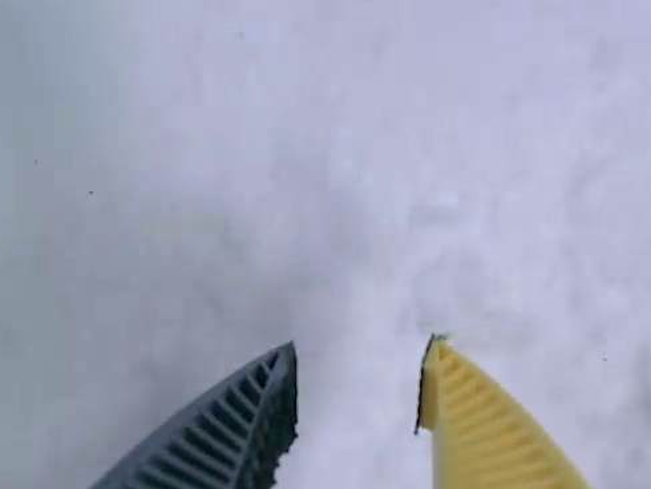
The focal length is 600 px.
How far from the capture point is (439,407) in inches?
4.46

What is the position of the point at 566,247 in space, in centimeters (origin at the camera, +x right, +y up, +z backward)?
(6.4, -0.1, -16.3)

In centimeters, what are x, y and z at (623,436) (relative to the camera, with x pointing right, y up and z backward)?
(7.7, -5.0, -15.8)

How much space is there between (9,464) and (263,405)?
0.097 m

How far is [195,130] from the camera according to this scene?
0.545ft

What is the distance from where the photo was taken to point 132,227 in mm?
165

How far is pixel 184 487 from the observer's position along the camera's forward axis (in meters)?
0.088

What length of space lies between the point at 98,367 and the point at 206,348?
3.0cm

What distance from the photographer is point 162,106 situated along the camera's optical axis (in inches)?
6.58

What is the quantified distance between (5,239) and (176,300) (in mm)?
50

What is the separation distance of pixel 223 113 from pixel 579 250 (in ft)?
0.338

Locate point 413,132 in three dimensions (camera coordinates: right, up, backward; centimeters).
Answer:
(2.4, 3.1, -16.5)

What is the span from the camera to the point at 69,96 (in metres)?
0.169

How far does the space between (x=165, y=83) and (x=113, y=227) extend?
0.043 m

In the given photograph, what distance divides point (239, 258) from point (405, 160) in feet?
0.172

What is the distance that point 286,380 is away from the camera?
0.378 ft

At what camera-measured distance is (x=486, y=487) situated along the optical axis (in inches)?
3.67

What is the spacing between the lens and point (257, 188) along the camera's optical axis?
164mm
